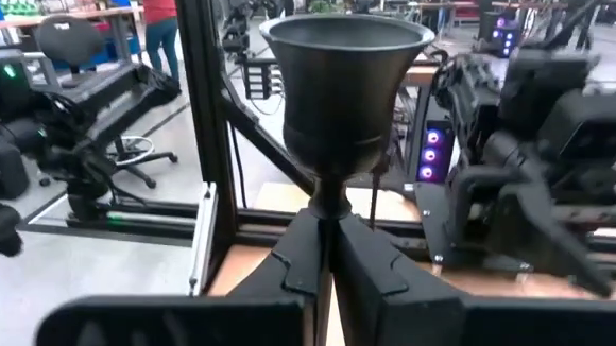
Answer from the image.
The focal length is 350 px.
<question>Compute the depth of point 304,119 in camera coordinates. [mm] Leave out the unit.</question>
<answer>83</answer>
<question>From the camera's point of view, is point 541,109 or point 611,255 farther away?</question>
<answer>point 611,255</answer>
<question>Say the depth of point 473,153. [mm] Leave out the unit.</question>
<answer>417</answer>
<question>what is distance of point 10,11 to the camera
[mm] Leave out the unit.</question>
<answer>2866</answer>
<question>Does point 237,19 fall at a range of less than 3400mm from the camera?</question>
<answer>yep</answer>
